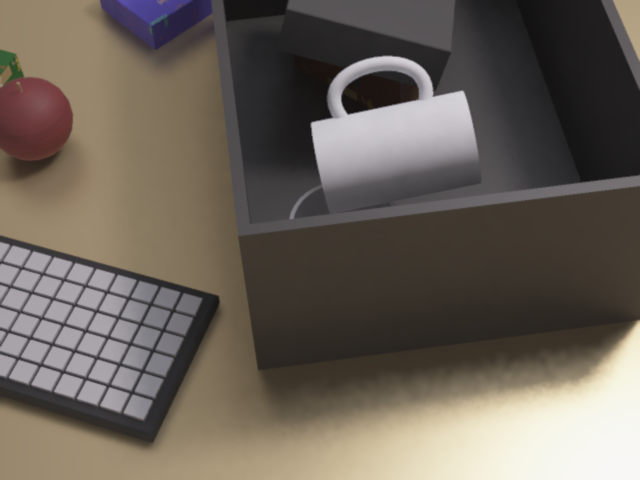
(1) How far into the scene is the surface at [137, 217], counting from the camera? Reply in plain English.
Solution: Depth: 952 millimetres.
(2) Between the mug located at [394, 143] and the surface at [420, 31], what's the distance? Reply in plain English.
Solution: Around 139 millimetres.
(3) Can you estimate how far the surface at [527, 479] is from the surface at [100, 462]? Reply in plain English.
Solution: roughly 308 millimetres
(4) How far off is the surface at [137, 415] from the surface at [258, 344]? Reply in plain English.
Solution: About 102 millimetres.
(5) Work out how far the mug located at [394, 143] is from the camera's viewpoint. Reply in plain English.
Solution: Approximately 792 millimetres.
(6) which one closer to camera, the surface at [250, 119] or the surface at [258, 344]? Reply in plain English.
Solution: Looks like the surface at [258, 344].
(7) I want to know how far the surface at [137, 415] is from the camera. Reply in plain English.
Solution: Approximately 819 millimetres.
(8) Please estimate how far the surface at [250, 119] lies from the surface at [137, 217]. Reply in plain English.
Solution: About 142 millimetres.
